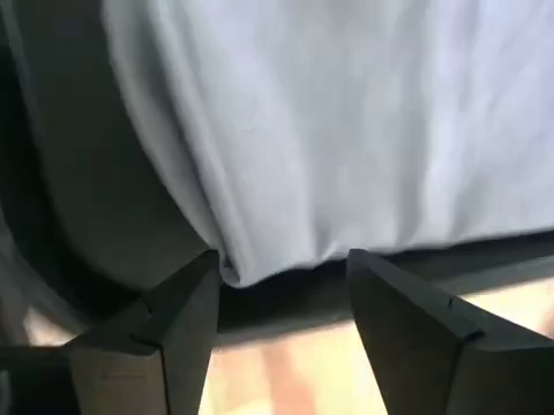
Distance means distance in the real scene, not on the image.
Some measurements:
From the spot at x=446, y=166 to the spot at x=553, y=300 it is 100 mm.
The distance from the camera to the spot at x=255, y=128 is 152 mm.
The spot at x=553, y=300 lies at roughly 203 mm from the camera.
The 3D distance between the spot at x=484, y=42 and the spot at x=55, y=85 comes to 179 mm.
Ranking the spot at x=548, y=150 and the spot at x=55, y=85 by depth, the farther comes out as the spot at x=548, y=150.
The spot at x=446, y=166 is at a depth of 174 mm.
